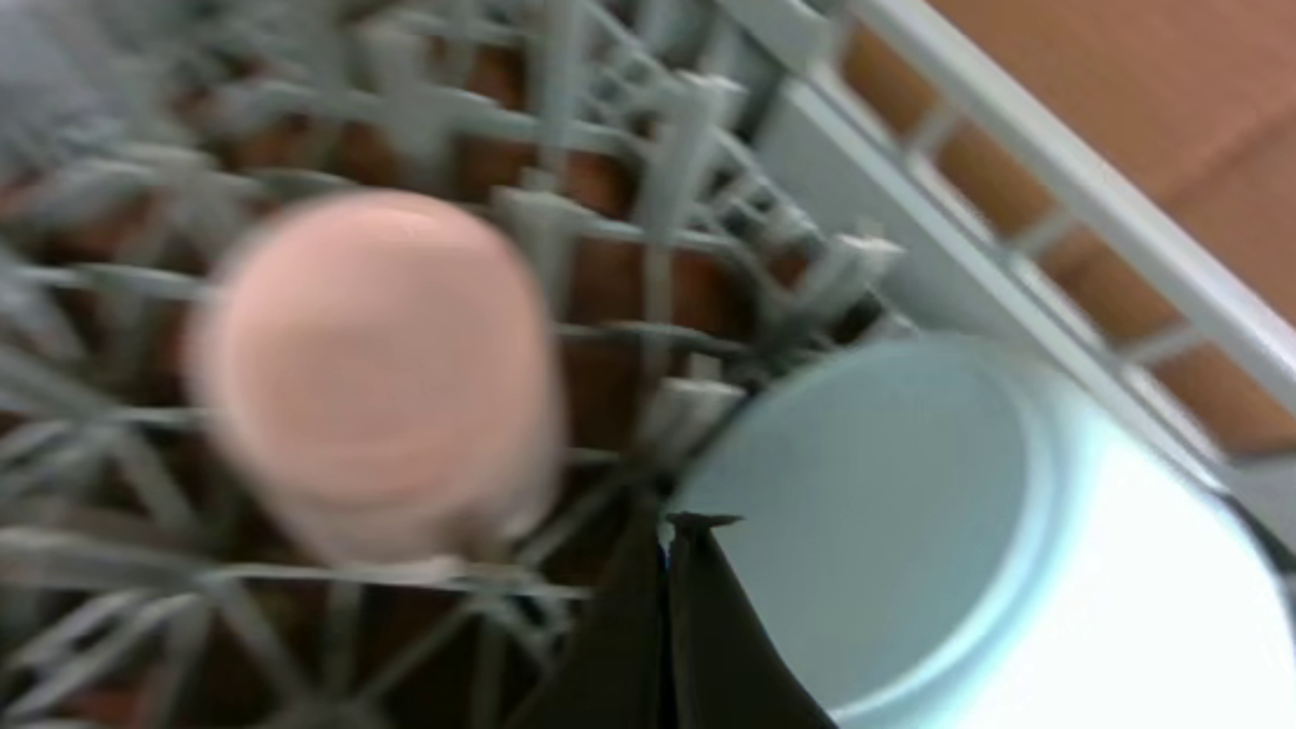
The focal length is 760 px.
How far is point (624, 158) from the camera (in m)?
0.267
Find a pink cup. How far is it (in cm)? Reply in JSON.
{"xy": [371, 366], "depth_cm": 13.5}
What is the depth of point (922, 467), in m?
0.166
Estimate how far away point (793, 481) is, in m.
0.181
